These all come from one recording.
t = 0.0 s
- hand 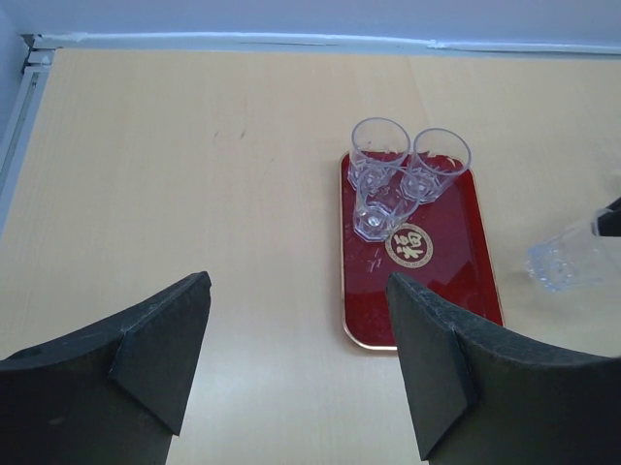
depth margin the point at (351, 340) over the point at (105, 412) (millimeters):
301
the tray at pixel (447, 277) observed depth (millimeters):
413
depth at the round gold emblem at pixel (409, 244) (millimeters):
427
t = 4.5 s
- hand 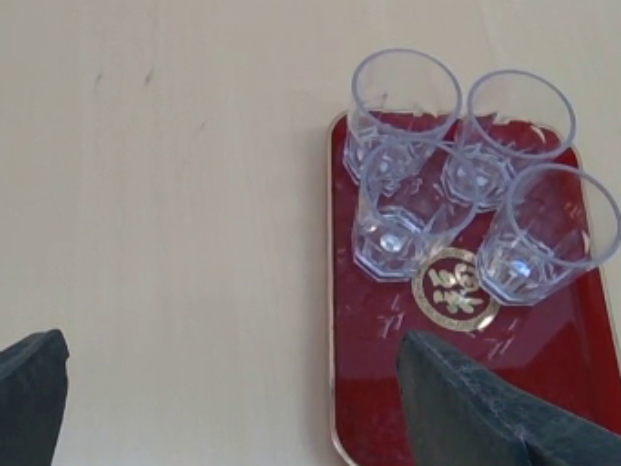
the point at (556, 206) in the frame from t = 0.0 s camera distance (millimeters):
476
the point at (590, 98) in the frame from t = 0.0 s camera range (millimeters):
577
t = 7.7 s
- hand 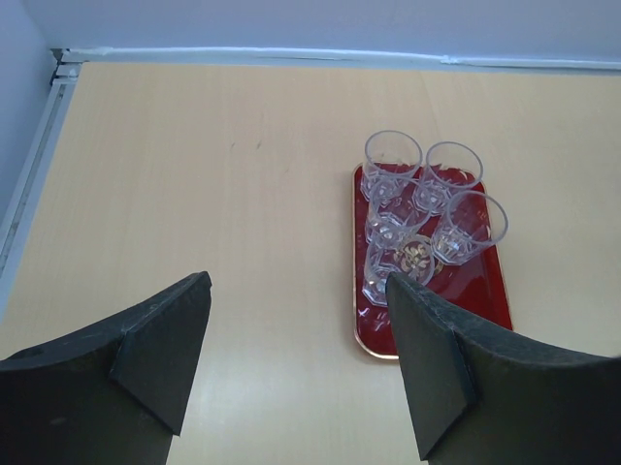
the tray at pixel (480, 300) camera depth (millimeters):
405
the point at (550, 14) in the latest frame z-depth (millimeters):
573
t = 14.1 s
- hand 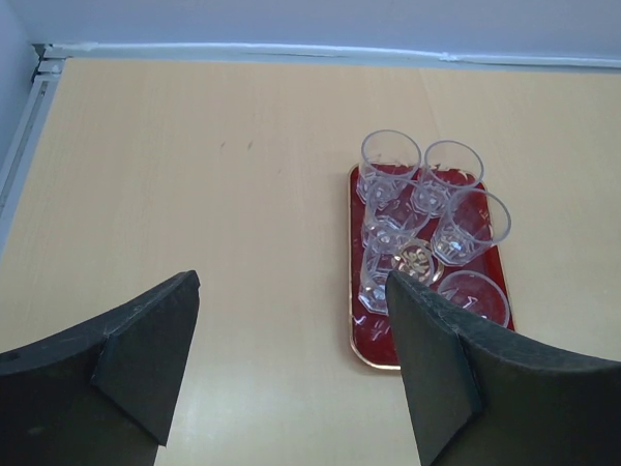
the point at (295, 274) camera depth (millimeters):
416
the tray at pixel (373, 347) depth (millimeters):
381
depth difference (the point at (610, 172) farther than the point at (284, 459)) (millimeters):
199
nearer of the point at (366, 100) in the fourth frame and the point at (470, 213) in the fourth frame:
point at (470, 213) in the fourth frame
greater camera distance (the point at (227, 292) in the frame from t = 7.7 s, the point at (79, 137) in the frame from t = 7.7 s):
point at (79, 137) in the frame from t = 7.7 s
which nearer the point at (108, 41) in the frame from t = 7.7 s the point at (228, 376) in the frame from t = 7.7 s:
point at (228, 376) in the frame from t = 7.7 s
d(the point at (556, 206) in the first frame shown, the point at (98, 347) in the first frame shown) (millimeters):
535
